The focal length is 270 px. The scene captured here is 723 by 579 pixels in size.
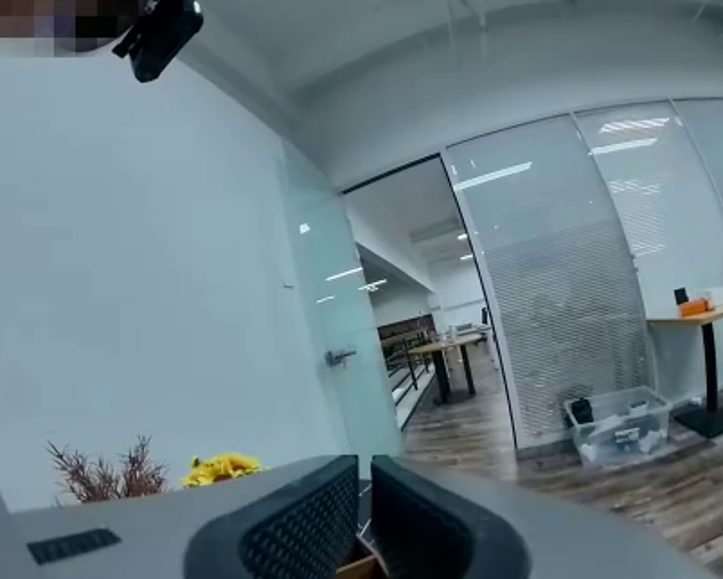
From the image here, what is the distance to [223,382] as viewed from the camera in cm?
85.2

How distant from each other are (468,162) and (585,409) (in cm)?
194.7

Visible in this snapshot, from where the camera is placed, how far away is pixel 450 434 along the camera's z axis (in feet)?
7.22

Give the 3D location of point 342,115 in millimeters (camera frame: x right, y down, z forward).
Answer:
(-175, -1624, 2360)

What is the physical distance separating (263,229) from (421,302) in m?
2.34

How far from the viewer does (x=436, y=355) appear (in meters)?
3.33

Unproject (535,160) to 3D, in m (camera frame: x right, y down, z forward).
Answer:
(1.274, -0.987, 1.760)

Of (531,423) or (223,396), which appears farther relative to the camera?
(531,423)

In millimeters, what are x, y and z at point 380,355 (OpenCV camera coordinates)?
(144, 498, 2018)

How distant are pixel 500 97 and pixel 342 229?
1697mm

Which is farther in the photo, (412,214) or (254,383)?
(412,214)

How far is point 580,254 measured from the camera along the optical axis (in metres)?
1.60

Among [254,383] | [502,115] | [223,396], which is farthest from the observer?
[502,115]

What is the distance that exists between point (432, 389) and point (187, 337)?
12.400ft

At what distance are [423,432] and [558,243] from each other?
2034 mm

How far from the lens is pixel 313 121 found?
8.083 feet

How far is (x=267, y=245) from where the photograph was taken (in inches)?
52.16

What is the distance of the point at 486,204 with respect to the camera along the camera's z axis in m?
1.89

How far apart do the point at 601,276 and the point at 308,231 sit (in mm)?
1993

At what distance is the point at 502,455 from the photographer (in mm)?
1587

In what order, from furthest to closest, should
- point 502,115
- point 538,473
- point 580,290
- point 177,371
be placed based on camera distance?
point 502,115, point 580,290, point 538,473, point 177,371

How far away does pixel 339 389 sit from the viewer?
4.310 ft

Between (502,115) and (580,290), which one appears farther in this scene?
(502,115)
